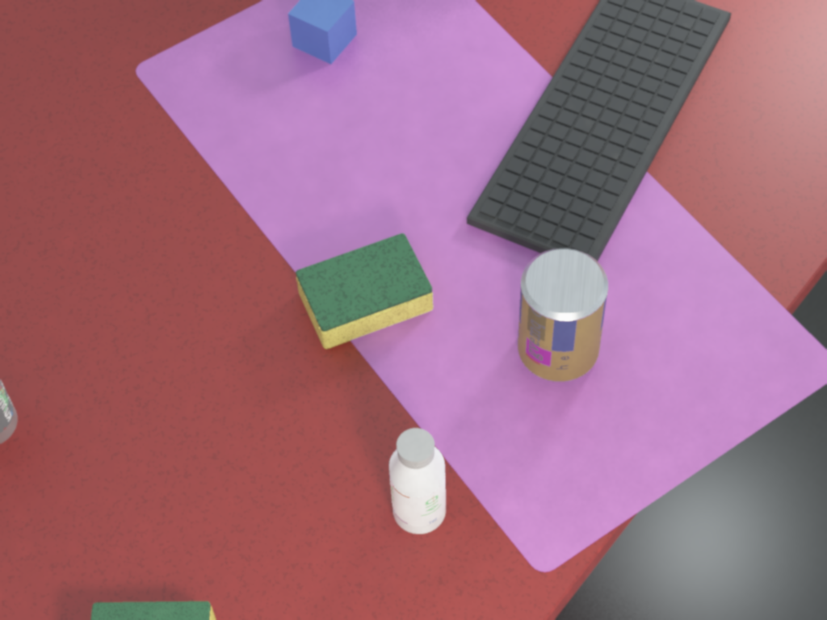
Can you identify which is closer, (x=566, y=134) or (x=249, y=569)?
(x=249, y=569)

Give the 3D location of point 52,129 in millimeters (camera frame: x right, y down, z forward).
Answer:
(-364, -182, 1564)

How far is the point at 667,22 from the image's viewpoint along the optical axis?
159.8 cm

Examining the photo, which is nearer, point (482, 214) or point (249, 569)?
point (249, 569)

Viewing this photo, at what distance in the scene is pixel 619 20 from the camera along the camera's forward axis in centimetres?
160.2

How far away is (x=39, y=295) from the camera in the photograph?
1454mm

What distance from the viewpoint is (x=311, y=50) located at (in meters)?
1.601

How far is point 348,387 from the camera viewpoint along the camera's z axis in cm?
139.0

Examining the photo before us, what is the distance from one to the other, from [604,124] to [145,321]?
0.485 meters

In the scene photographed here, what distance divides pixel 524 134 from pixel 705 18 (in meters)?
0.242

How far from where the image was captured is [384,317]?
1.407 m

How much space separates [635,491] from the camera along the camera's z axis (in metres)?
1.326

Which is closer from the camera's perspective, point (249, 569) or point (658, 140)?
point (249, 569)

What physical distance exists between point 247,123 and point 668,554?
94.8 centimetres

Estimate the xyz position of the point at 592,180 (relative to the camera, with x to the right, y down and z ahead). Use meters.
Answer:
(0.172, -0.124, 1.488)

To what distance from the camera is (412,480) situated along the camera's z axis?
4.057 ft

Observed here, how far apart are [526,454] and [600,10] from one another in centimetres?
52.1

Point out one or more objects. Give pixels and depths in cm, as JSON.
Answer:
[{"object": "can", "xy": [561, 314], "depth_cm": 129.6}, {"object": "keyboard", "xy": [598, 125], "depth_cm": 152.4}]
